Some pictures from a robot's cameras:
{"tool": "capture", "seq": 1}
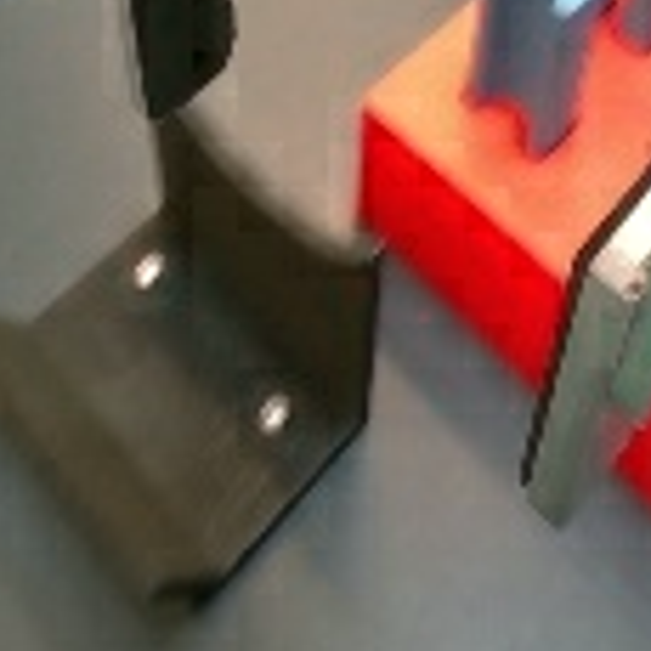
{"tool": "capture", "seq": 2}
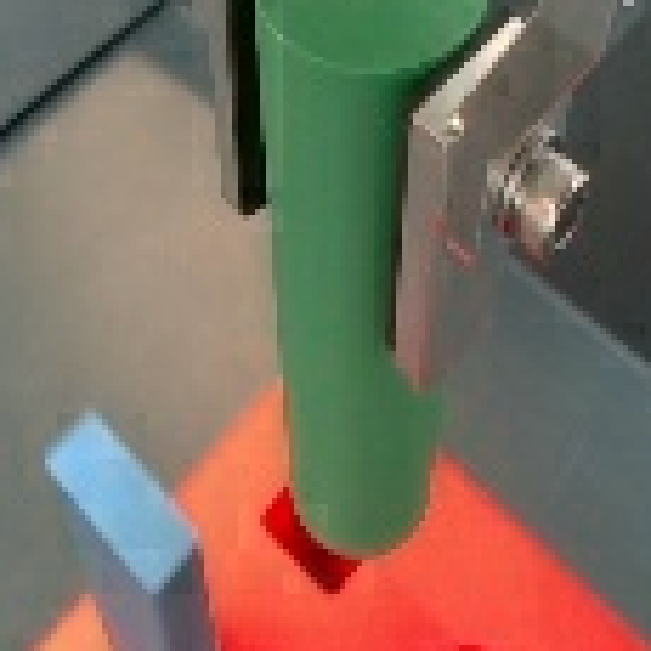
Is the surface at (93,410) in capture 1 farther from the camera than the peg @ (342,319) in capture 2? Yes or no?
Yes

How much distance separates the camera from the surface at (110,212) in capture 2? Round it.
46 centimetres

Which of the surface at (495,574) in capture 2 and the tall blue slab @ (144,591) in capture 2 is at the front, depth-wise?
The tall blue slab @ (144,591) in capture 2

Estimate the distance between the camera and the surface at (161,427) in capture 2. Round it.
39 centimetres

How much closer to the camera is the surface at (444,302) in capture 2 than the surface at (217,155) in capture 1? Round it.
20 centimetres

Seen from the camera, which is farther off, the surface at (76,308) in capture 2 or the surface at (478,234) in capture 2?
The surface at (76,308) in capture 2

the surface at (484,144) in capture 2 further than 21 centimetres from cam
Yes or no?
No

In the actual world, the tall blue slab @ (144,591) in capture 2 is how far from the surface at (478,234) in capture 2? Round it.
11 centimetres

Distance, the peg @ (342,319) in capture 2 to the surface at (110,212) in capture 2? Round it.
33 centimetres

